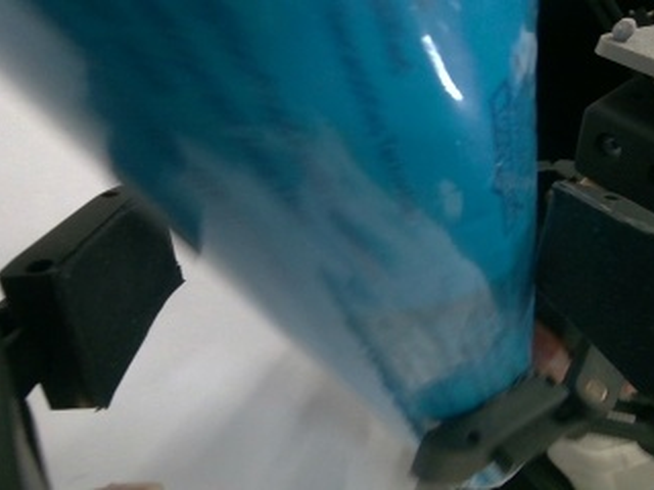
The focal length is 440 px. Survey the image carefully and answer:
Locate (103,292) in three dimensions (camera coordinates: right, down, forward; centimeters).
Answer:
(-3.7, 0.8, 7.3)

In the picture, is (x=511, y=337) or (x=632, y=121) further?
(x=632, y=121)

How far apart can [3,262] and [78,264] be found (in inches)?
4.80

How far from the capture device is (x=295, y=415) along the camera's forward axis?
22.9 centimetres

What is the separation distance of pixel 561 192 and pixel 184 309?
174mm

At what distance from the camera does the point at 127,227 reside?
7.9cm

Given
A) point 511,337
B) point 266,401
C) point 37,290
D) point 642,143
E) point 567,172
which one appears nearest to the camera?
point 37,290

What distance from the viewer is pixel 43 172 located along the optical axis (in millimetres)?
191

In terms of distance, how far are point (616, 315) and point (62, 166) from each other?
0.706 ft

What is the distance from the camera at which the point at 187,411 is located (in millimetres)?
184

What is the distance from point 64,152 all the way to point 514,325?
0.20 metres

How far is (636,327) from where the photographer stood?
0.230ft

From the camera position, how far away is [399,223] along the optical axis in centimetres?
6.6

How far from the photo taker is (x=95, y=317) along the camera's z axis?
2.78 inches

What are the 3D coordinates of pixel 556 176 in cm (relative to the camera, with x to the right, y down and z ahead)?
(8.7, -2.6, 16.7)

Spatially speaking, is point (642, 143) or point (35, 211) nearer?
point (642, 143)

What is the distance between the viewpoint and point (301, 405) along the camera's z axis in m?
0.24

